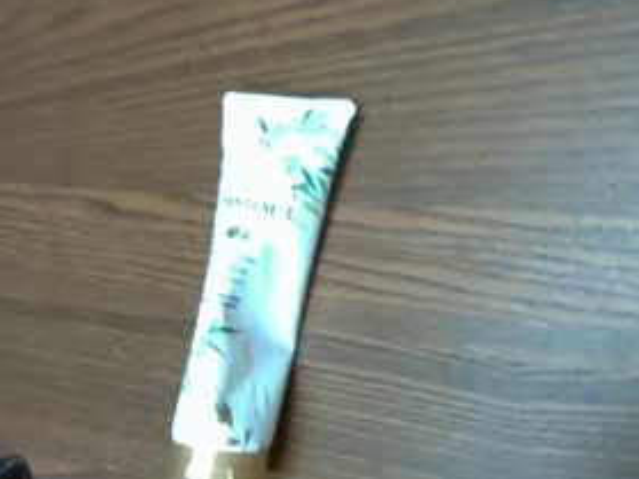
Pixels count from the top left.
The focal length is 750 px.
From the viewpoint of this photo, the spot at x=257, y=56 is 438 millimeters away.
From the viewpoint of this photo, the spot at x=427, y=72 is 391 millimeters away.
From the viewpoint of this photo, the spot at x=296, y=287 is 391 millimeters away.
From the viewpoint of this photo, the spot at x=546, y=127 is 360 millimeters away.
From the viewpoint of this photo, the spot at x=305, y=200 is 382 millimeters away.
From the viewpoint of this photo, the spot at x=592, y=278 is 343 millimeters away.
